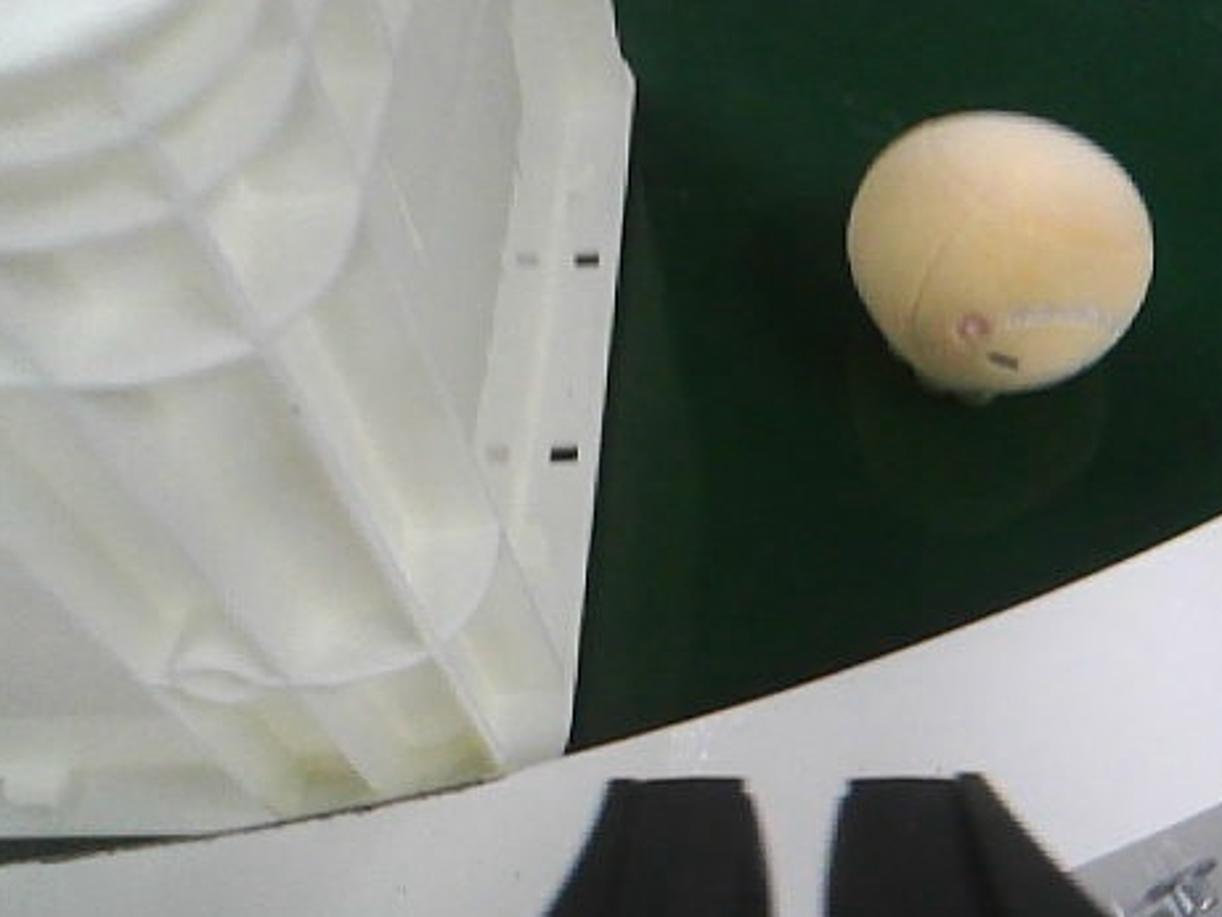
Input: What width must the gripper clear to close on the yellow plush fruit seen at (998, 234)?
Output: Roughly 7.7cm.
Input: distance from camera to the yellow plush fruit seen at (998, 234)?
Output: Roughly 33.4cm.
